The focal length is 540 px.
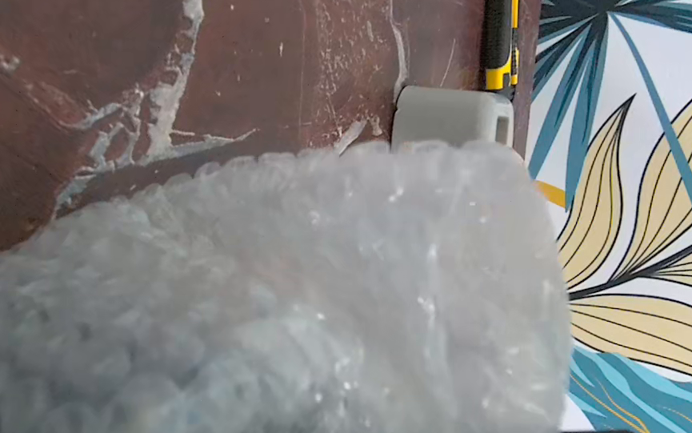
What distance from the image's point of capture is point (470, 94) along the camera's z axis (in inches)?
11.98

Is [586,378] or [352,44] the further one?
[586,378]

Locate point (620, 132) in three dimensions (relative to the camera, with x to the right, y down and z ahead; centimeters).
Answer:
(26.3, -7.9, 61.7)

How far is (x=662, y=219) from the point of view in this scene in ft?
2.01

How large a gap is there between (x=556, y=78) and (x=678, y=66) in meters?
0.10

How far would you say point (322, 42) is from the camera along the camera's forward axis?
9.52 inches

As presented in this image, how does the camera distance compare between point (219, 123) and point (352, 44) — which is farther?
point (352, 44)

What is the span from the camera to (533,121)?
25.69 inches

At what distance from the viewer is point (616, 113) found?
61.6cm

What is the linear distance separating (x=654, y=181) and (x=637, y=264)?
8.1cm

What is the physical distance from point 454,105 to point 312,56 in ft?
0.32

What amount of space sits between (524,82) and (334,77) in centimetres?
34.8

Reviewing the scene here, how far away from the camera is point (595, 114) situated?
2.050 feet

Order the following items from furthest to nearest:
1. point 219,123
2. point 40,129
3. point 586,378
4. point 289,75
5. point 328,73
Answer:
point 586,378 → point 328,73 → point 289,75 → point 219,123 → point 40,129

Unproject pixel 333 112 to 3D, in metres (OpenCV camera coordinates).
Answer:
(-0.008, -0.046, 0.257)

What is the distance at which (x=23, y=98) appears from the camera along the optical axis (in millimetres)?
122

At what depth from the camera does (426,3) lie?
0.33m

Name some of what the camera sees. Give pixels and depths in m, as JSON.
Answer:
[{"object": "tape dispenser", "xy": [450, 117], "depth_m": 0.303}]
